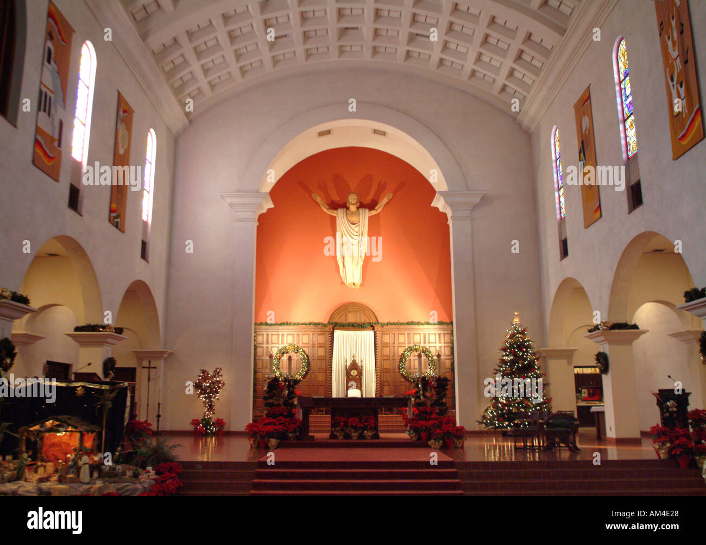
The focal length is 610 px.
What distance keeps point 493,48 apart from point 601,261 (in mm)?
7624

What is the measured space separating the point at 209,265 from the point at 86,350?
6.03m

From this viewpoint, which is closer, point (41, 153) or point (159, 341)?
point (41, 153)

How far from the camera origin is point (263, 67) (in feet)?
67.6

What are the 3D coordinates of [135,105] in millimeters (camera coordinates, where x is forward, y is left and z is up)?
(17266, 6108, 4674)

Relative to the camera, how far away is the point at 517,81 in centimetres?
1964

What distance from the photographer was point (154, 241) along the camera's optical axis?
18.8 meters

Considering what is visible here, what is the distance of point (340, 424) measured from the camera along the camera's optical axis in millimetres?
16109

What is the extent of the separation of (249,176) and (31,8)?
9.68m

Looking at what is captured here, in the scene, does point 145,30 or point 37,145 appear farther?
point 145,30

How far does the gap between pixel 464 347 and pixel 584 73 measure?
865 cm

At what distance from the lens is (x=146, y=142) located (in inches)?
723

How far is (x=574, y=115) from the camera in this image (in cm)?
1692

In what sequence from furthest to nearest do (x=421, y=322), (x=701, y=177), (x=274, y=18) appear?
1. (x=421, y=322)
2. (x=274, y=18)
3. (x=701, y=177)

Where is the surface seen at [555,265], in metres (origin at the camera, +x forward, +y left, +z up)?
(18.81, -6.19, 0.22)

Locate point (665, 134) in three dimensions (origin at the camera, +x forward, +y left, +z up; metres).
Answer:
(12.01, -6.10, 2.70)

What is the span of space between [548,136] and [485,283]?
5.02 metres

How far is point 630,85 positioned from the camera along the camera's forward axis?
13.5m

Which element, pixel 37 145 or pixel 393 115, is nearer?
pixel 37 145

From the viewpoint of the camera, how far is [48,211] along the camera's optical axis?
12.2 metres

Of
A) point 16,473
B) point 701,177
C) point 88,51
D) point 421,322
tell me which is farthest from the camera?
point 421,322

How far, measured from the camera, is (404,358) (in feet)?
73.2

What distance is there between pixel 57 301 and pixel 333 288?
32.9ft
